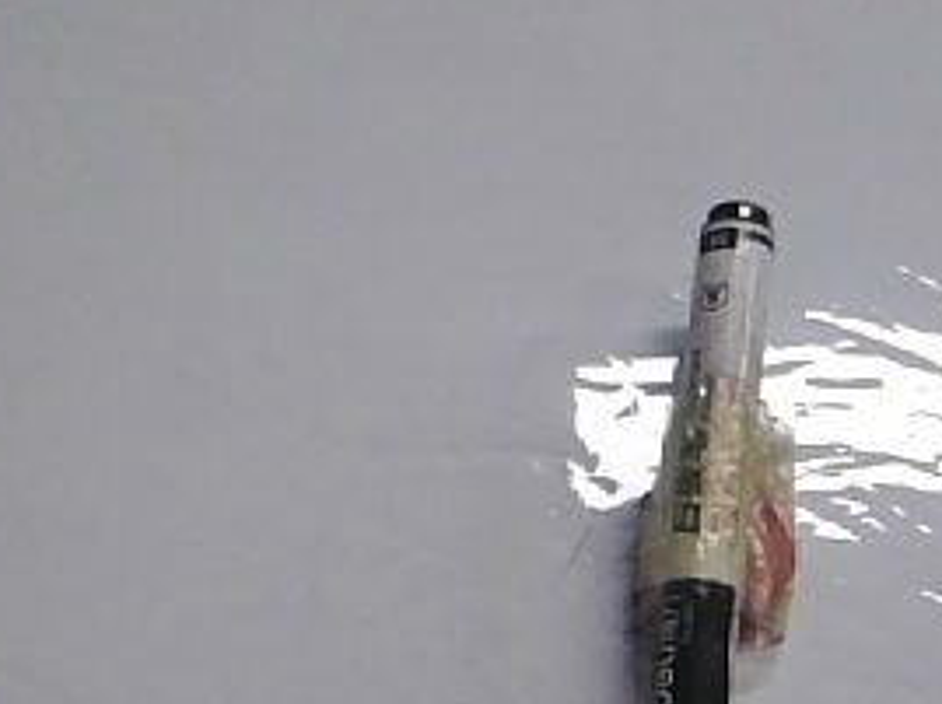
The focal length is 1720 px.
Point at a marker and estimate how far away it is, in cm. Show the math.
Pixel: (709, 464)
Edges: (646, 546), (743, 557)
Size in the image = √((743 − 646)² + (557 − 546)²) = 98 px
Physical size ≈ 1.8 cm
Distance from the camera = focal length × physical size / size in the image = 1720 × 1.8 / 98 = 31.6 cm
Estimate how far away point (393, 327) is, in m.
0.354
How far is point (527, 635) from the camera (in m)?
0.326
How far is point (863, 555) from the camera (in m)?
0.335
